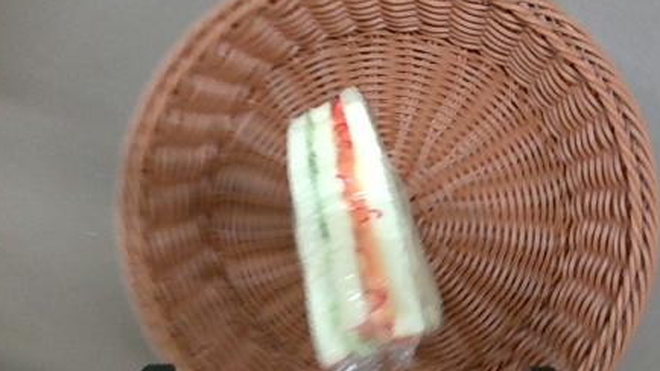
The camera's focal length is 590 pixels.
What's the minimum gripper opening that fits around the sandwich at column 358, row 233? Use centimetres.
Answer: Around 5.5 cm across.
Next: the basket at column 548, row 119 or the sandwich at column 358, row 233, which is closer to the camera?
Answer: The sandwich is the nearer one.
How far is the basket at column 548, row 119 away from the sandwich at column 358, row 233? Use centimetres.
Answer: Close to 14.7 cm.
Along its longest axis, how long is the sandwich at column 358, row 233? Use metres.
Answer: around 0.136 m
